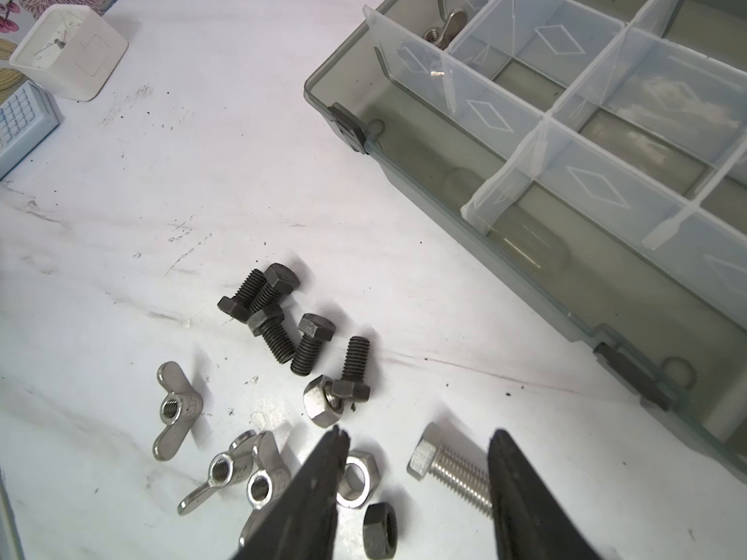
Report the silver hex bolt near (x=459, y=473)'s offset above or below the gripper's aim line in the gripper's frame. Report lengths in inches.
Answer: 3.0 in down
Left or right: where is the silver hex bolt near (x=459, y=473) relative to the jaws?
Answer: right
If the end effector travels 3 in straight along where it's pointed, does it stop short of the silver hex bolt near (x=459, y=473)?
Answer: no
